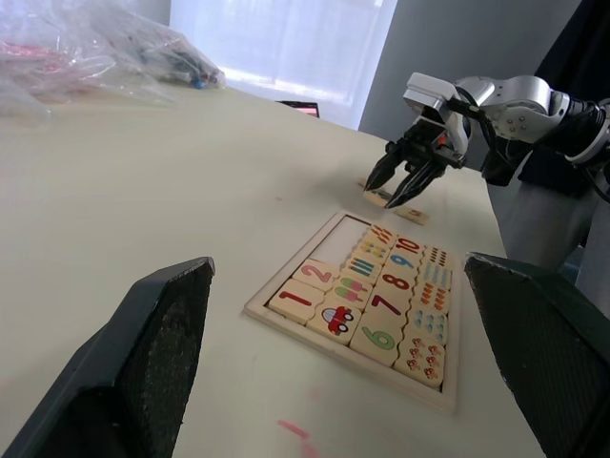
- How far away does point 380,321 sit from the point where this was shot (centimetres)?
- 24.4 centimetres
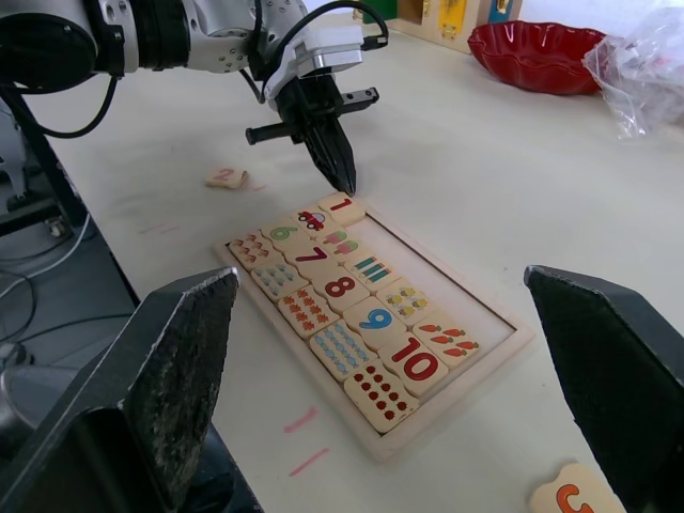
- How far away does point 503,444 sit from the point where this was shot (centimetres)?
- 21.0 centimetres
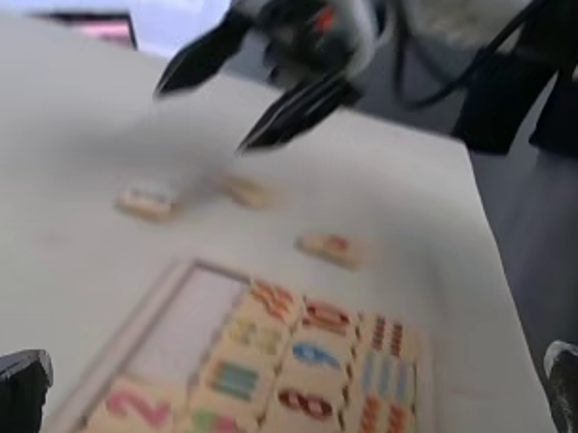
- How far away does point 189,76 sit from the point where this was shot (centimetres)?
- 46.7 centimetres
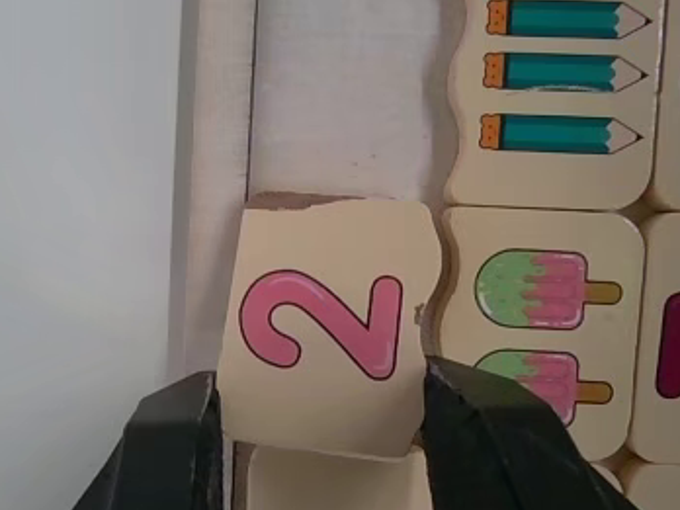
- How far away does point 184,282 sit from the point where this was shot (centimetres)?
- 11.3 centimetres
